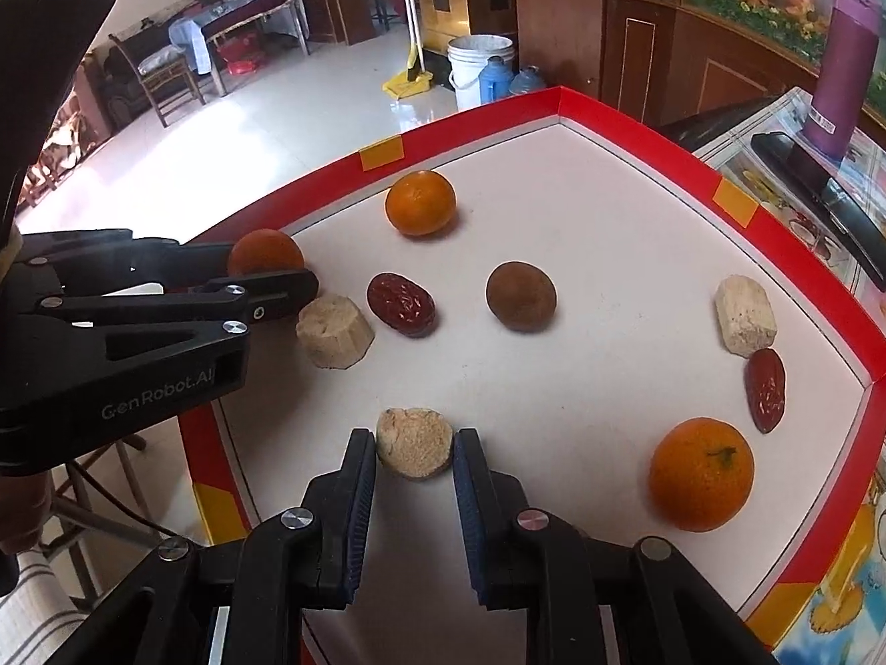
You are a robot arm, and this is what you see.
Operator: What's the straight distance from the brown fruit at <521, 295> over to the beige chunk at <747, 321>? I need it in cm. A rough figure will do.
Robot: Roughly 9 cm.
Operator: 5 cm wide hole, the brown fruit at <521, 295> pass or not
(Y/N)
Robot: Y
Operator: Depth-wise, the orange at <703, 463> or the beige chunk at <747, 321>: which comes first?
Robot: That would be the orange.
